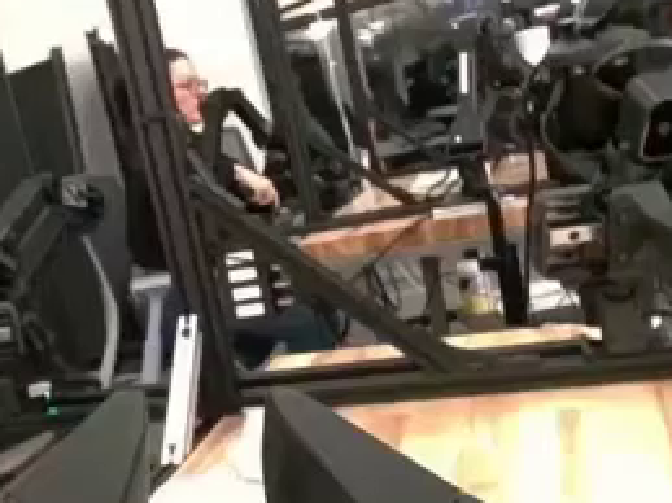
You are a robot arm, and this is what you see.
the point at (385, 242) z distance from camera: 182.2cm
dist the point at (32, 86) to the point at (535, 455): 365.7cm
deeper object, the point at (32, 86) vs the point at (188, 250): The point at (32, 86)
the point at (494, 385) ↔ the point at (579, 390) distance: 6.7cm
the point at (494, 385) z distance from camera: 77.4cm
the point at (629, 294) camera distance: 73.3cm
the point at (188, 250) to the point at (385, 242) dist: 104.9cm
